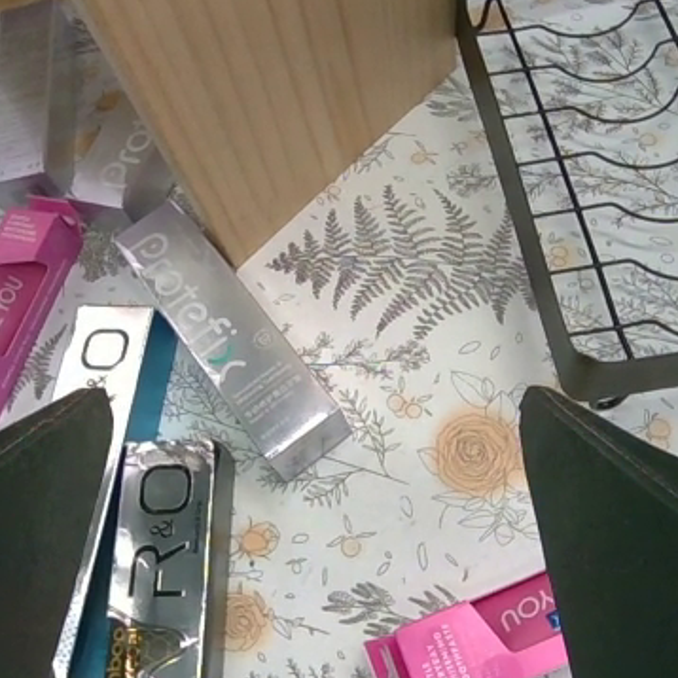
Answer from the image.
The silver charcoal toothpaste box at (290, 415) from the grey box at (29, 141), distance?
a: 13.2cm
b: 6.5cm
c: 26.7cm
c: 26.7cm

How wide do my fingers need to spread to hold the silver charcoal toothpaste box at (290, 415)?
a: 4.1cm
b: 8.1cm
a: 4.1cm

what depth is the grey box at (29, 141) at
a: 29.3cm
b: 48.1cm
b: 48.1cm

